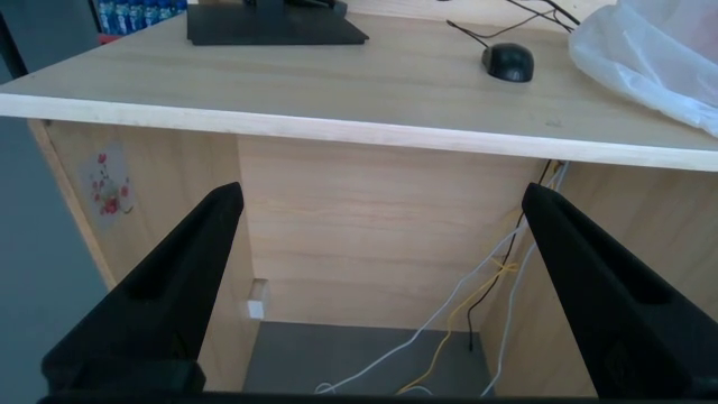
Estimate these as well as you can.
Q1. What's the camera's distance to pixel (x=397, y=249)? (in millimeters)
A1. Looks like 956 mm.

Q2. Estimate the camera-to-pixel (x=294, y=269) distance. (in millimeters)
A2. I'd say 1005 mm.

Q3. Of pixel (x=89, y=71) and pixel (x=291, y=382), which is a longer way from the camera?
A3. Pixel (x=291, y=382) is further away.

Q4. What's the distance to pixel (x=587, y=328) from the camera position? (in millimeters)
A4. Roughly 97 mm.

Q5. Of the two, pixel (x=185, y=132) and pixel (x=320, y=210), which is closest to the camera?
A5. Pixel (x=185, y=132) is closest.

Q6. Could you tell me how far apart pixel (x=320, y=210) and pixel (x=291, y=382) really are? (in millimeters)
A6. About 504 mm, straight-line.

